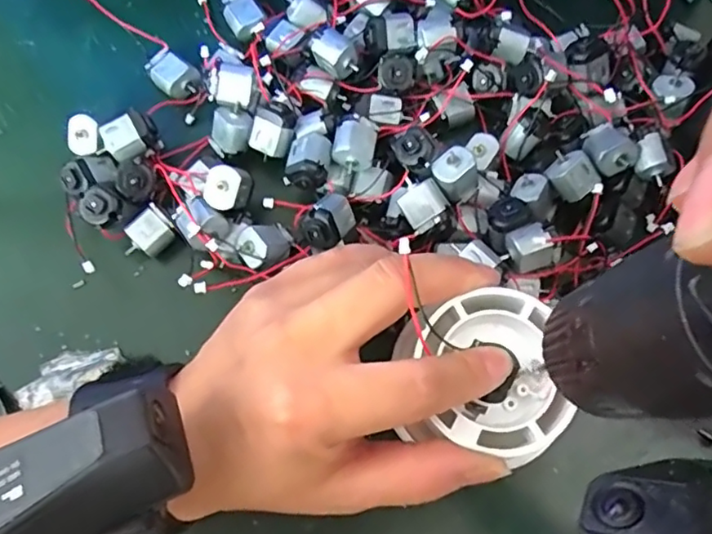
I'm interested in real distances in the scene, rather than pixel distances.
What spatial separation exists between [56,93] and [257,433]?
25.3cm

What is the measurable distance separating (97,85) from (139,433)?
239 millimetres

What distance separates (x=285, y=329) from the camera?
0.607ft

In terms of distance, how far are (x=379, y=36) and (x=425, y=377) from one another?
188mm

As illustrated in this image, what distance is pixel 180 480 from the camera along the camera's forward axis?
6.77 inches

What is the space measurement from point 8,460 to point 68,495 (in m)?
0.023

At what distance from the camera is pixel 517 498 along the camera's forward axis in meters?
0.261

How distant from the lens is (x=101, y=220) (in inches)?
10.75

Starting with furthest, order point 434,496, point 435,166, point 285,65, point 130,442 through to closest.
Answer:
point 285,65
point 435,166
point 434,496
point 130,442

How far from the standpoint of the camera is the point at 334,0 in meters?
0.305

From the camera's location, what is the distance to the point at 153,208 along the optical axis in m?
0.285

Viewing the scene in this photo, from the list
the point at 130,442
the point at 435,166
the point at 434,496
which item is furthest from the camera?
the point at 435,166

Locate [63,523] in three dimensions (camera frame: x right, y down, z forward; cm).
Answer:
(-8.1, 7.1, 16.6)

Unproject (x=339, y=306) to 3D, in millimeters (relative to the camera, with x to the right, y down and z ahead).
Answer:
(-5, 12, 185)

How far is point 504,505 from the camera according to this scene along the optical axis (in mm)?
260

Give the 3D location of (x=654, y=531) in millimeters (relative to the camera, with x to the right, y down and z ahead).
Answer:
(63, 56, 124)

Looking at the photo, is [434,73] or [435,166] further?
[434,73]

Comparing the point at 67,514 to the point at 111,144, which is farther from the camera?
the point at 111,144

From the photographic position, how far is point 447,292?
19.4cm

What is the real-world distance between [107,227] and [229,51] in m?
0.108

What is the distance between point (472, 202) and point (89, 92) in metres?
0.219

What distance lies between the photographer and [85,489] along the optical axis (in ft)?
0.528

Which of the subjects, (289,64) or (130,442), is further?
(289,64)
